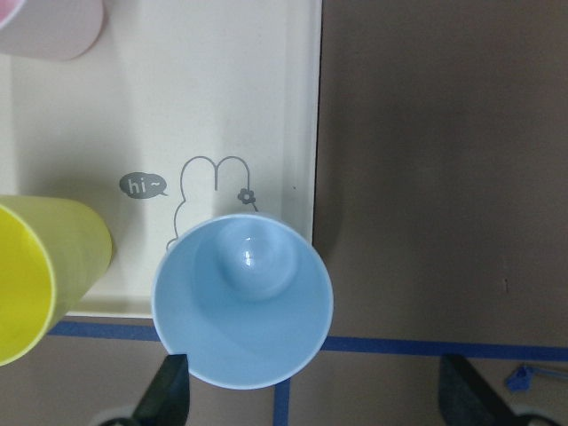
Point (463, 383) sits 0.126m from the camera.
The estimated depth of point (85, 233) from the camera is 0.216m.
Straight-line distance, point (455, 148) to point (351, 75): 0.077m.
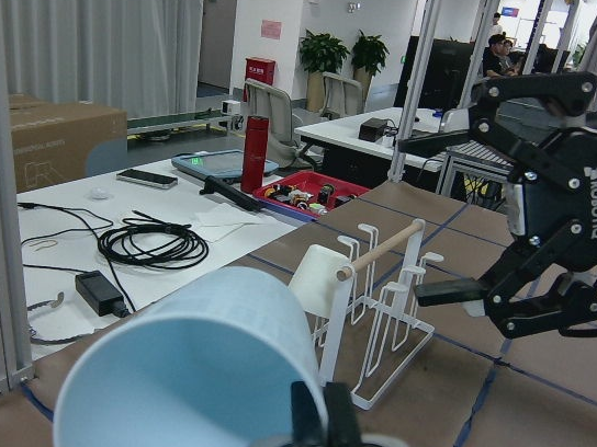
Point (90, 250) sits 1.062m from the camera.
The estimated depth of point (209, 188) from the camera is 1.443m.
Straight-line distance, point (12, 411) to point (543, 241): 0.561m.
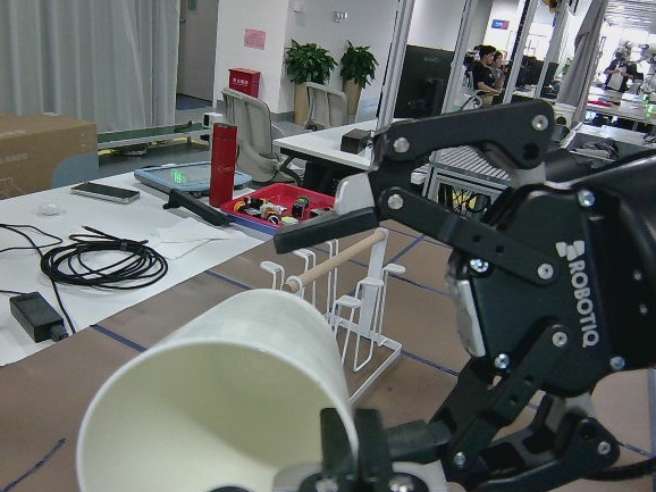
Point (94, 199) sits 1.365m from the camera.
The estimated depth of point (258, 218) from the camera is 1.321m.
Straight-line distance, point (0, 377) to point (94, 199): 0.840m.
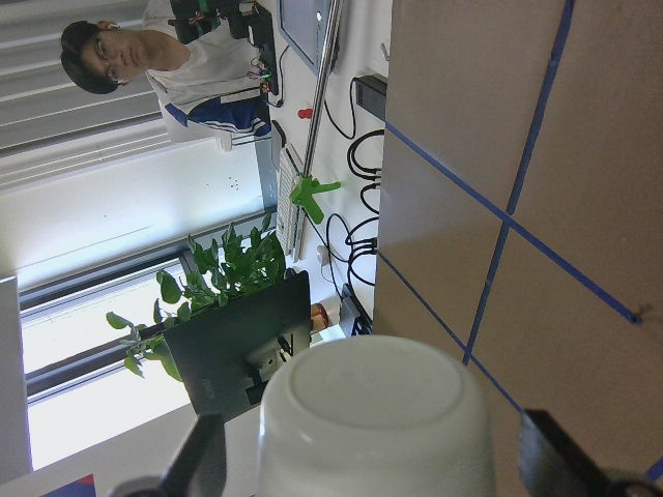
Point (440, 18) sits 0.498m from the camera.
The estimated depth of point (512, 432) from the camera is 0.644m.
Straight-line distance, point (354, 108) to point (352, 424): 0.818m.
